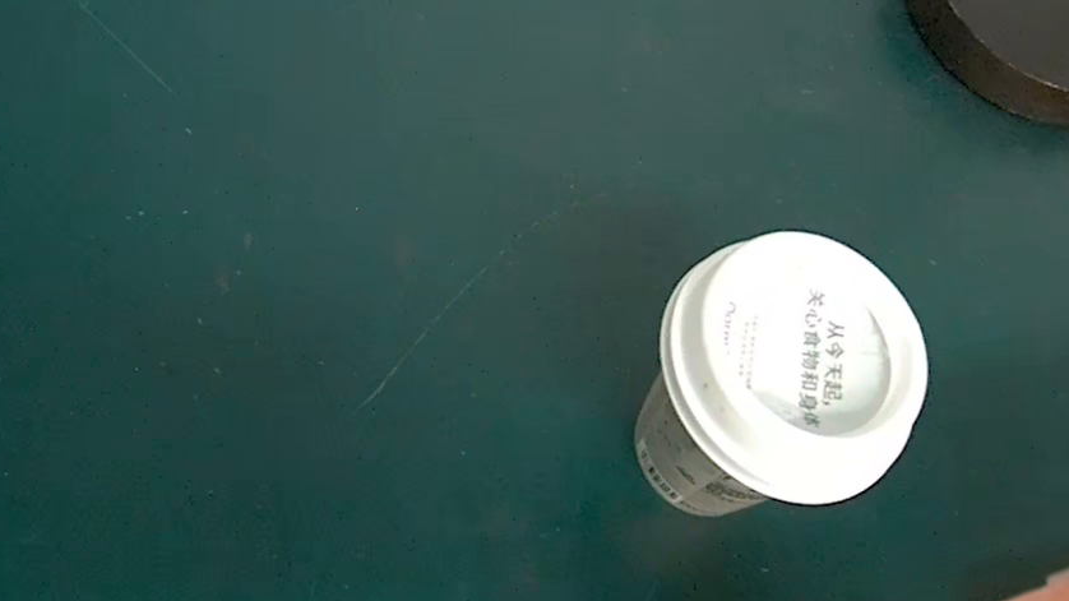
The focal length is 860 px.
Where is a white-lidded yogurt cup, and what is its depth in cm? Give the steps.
Pixel: (780, 408)
Edges: (754, 504), (825, 238)
Apparent size = sqrt((825 - 754)^2 + (504 - 238)^2) = 275 px
Physical size ≈ 7.5 cm
Distance from the camera = focal length * physical size / apparent size = 860 * 7.5 / 275 = 23.5 cm
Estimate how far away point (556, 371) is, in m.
0.30
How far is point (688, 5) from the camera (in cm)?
37.2
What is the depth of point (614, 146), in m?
0.34
